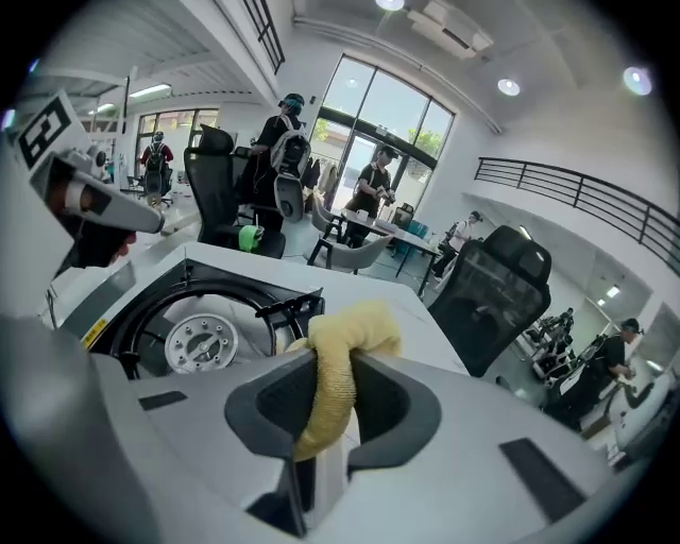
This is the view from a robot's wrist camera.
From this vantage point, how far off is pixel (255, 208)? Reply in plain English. The camera sees pixel (255, 208) at a depth of 44.6 inches.
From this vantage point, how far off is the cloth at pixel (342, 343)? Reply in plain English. The camera sees the cloth at pixel (342, 343) at a depth of 3.6 inches.
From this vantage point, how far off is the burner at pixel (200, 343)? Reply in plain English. The camera sees the burner at pixel (200, 343) at a depth of 4.4 inches.
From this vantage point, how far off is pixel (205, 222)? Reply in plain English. The camera sees pixel (205, 222) at a depth of 28.9 inches.
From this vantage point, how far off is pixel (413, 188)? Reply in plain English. The camera sees pixel (413, 188) at a depth of 153.6 inches.
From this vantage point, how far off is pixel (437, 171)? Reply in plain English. The camera sees pixel (437, 171) at a depth of 136.0 inches.
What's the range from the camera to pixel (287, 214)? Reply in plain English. The camera is separated from pixel (287, 214) by 55.5 inches.
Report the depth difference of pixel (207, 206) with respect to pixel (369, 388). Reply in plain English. The distance from the camera to pixel (207, 206) exceeds that to pixel (369, 388) by 25.8 inches.
